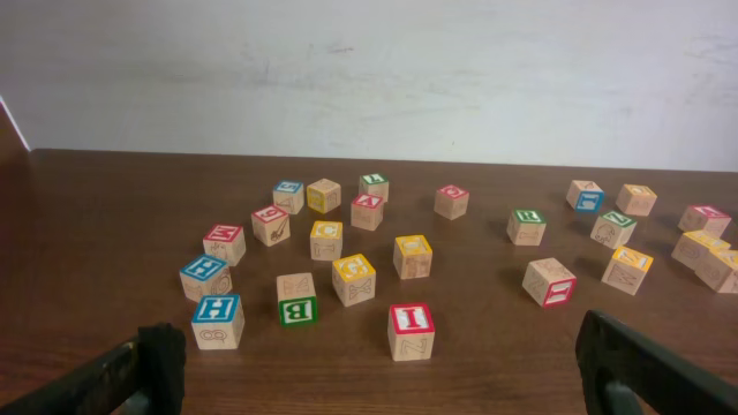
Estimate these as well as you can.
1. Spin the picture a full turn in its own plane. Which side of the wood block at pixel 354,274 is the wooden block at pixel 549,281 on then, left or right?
right
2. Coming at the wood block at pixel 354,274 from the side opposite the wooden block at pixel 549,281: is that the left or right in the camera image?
left
